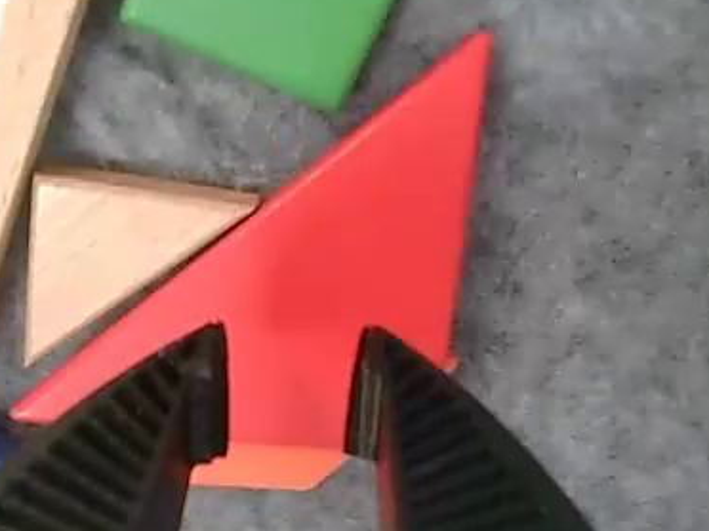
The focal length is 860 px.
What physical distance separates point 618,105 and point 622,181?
0.043 ft

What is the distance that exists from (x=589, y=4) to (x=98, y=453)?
9.6 cm

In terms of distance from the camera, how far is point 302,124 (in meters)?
0.14

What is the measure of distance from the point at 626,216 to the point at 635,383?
3.3 centimetres

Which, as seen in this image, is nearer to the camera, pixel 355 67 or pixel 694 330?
pixel 355 67

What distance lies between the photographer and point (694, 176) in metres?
0.15

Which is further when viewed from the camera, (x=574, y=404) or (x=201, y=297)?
(x=574, y=404)

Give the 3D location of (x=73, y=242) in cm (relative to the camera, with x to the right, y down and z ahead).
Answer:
(-4.4, -0.4, 13.4)

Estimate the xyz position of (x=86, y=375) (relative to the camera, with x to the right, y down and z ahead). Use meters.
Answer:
(-0.045, 0.019, 0.145)

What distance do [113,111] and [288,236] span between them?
3.5 cm

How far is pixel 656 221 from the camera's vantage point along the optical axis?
0.15 m

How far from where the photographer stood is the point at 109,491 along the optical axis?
9.2 centimetres

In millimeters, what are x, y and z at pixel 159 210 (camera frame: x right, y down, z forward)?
(-30, -9, 133)

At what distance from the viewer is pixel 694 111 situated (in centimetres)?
14.2

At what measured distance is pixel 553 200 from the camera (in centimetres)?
14.7

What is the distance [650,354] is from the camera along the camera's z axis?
0.16m

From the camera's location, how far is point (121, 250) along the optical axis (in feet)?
0.44

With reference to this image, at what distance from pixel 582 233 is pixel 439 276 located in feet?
0.09

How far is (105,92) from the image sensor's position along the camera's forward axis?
0.437 ft

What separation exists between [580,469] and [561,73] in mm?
76

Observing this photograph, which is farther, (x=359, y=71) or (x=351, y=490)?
(x=351, y=490)
